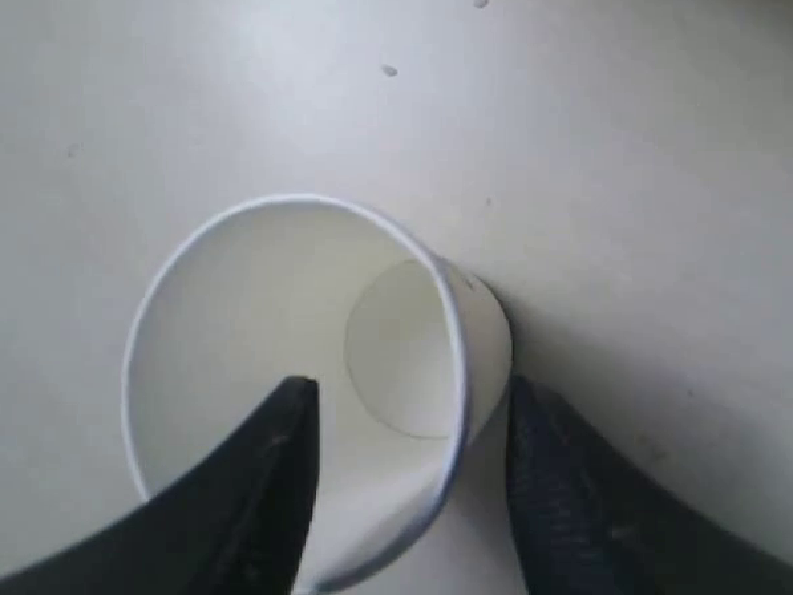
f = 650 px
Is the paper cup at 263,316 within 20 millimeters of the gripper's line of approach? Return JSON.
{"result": false}
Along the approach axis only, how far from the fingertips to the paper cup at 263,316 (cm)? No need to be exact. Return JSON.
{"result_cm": 5}
